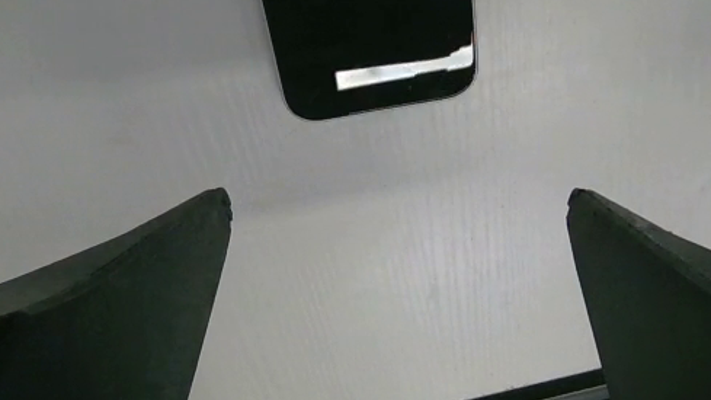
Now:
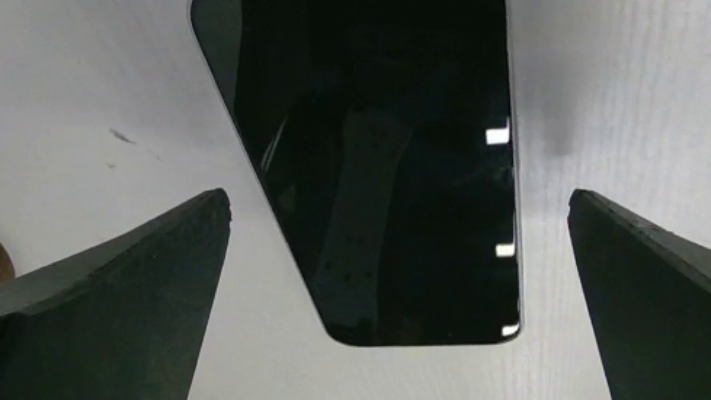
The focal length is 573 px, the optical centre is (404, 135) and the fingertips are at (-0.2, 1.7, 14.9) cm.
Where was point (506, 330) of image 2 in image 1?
[464, 54]
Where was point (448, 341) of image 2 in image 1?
[407, 99]
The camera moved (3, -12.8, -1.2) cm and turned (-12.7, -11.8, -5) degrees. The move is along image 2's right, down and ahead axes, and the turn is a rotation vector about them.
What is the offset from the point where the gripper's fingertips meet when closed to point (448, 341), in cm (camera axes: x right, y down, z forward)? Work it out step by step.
Same point in image 1: (407, 99)
Lens distortion: small
Corrected for the turn = (407, 99) rotated by (12.7, 11.8, 5) degrees = (539, -29)
Shift in y = -29 - 341 = -370 px
Pixels from centre = -29 - 135 = -164 px
Depth = (focal length * move down - pixels from centre * move ahead) / shift = (573 * (-12.8) - (-164) * (-1.2)) / (-370) = (-7334.4 - 196.8) / (-370) = -7531.2 / (-370) = 20.4 cm
Right of the camera = (x - centre x) * depth / focal length = (448 - 404) * 20.4 / 573 = 1.6 cm
Down from the camera = (y - centre y) * depth / focal length = (341 - 135) * 20.4 / 573 = 7.3 cm
From the fingertips = (right, down, depth) - fingertips = (1.6, 7.3, 20.4) - (-0.2, 1.7, 14.9) = (1.8, 5.6, 5.5) cm
Between the fingers? no
